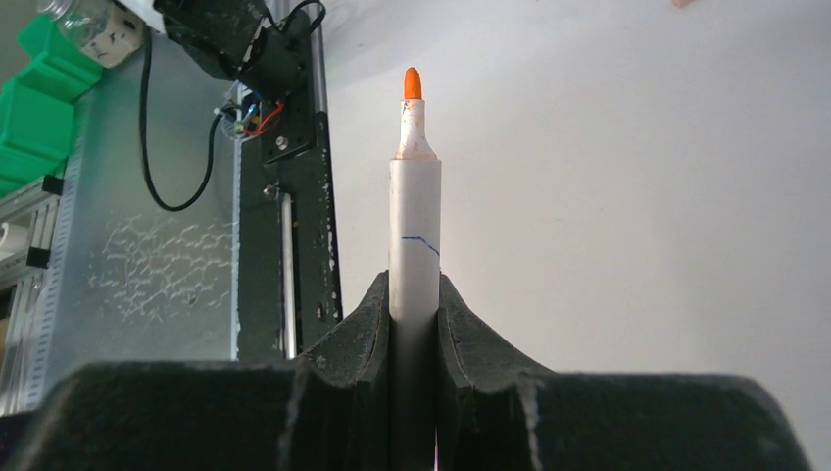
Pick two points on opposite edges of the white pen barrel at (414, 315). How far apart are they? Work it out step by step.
Physical size ≈ 1.1 cm
Opposite edges: (391, 315), (435, 315)
Apparent size = 435 - 391 = 44 px
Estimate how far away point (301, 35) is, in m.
0.488
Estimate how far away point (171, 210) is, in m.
0.517
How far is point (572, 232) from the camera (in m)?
0.312
